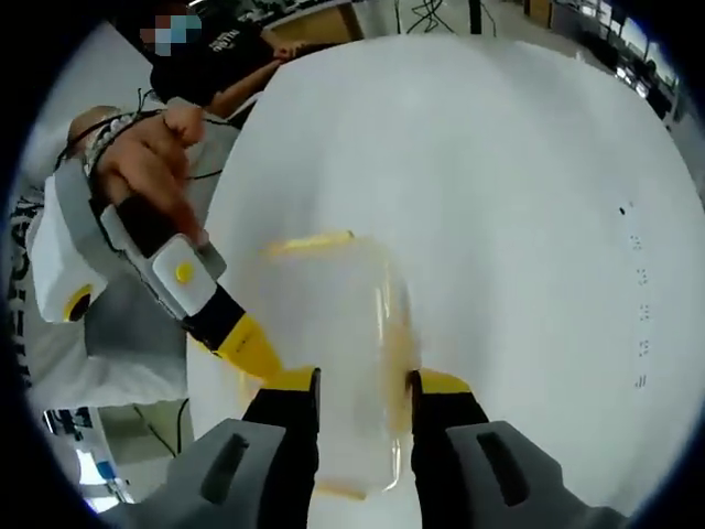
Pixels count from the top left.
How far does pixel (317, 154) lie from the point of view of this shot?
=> 10.4 inches
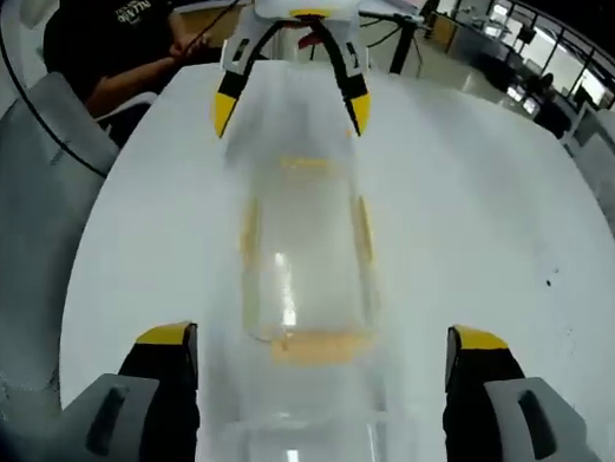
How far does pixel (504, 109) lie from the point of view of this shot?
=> 20.2 inches
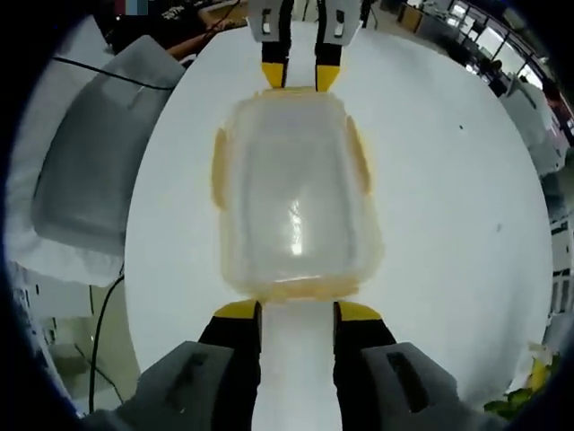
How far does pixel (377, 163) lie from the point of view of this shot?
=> 8.3 inches
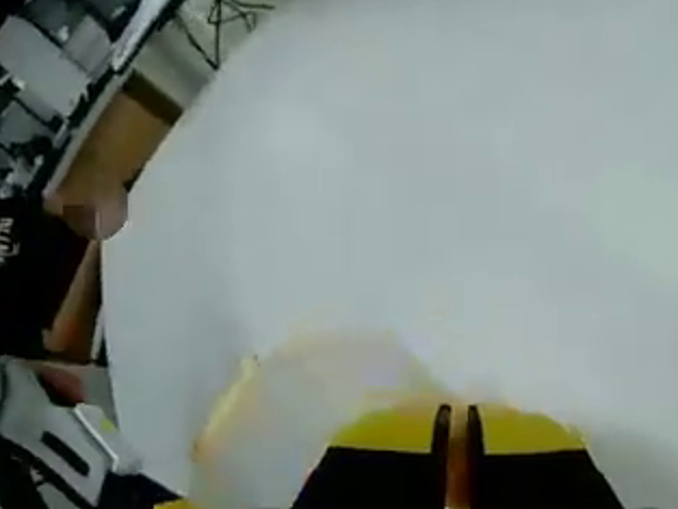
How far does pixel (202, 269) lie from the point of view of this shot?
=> 15.8 inches
